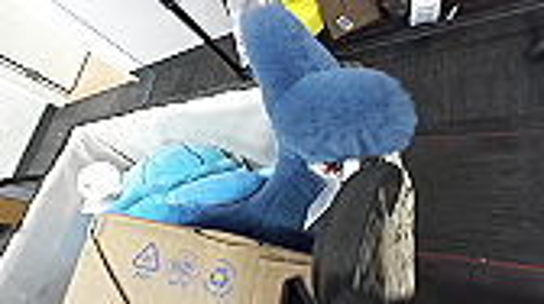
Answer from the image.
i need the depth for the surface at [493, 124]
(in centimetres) 74.7 centimetres
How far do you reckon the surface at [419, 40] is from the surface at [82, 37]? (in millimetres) 1719 millimetres
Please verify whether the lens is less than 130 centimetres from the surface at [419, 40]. yep
